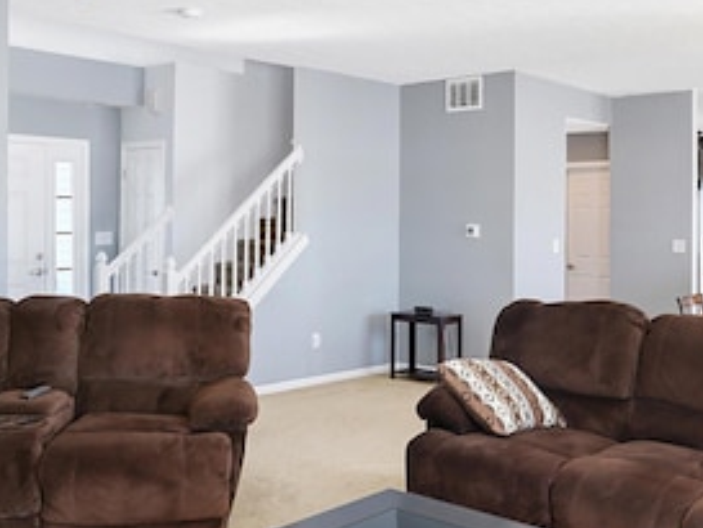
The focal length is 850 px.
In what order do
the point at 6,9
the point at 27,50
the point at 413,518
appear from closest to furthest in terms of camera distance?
the point at 413,518
the point at 6,9
the point at 27,50

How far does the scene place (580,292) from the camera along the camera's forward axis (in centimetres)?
874

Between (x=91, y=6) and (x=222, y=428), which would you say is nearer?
(x=222, y=428)

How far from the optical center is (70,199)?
7743mm

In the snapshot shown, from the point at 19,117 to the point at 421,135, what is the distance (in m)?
3.38

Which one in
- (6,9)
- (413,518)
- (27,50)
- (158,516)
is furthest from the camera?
(27,50)

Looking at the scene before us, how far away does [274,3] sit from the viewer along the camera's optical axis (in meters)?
5.07

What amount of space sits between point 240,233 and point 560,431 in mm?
3851

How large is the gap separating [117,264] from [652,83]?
188 inches

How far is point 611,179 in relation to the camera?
8.15 metres

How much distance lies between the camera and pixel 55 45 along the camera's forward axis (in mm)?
6465

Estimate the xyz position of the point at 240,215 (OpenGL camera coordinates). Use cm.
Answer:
(-81, 38, -658)

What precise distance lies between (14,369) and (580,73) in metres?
4.88

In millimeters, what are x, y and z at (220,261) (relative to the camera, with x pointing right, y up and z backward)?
(-1001, 37, -6854)

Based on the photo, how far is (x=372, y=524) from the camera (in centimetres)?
276

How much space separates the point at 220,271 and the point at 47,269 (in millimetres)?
1660

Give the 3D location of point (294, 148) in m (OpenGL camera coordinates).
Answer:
(-0.44, 0.95, -6.97)

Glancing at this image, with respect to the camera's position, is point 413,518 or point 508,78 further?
point 508,78

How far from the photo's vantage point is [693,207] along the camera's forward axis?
7.50m

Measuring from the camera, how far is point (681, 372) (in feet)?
11.5

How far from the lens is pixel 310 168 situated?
23.2ft

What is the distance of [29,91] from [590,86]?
15.4 feet

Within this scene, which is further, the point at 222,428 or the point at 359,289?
the point at 359,289
